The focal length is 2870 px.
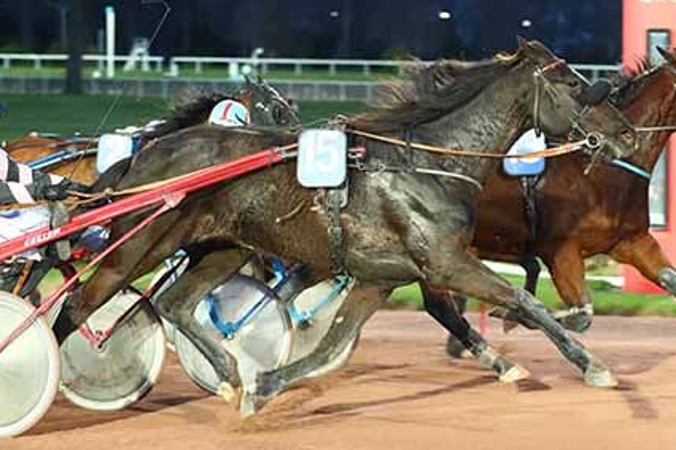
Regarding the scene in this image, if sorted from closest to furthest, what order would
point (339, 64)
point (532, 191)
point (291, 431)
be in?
point (291, 431)
point (532, 191)
point (339, 64)

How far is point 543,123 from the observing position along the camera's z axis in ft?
43.8

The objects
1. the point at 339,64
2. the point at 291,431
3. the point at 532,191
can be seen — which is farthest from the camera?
the point at 339,64

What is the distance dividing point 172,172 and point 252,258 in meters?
2.02

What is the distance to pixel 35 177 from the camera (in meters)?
13.3

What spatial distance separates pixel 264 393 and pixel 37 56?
53.4 m

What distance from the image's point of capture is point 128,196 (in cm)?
1316

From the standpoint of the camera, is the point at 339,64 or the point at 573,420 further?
the point at 339,64

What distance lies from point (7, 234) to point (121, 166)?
985 mm

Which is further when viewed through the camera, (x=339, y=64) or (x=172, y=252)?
(x=339, y=64)

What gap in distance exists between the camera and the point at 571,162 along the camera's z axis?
15.4 metres

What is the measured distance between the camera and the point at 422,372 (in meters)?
16.0

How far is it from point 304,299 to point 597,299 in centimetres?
558

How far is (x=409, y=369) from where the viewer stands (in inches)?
636

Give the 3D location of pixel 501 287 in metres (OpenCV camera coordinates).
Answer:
(0.73, 0.28, 12.79)

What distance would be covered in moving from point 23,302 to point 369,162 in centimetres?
173

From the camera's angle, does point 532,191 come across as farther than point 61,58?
No

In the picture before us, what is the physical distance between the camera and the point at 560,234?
15.4m

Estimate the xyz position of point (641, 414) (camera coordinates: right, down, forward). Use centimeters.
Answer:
(144, 89, 1357)

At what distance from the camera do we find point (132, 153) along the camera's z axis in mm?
15001

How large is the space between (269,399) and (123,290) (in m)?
1.05

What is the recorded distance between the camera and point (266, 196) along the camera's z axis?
522 inches

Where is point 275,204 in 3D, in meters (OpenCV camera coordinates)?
(-0.29, -0.10, 13.24)
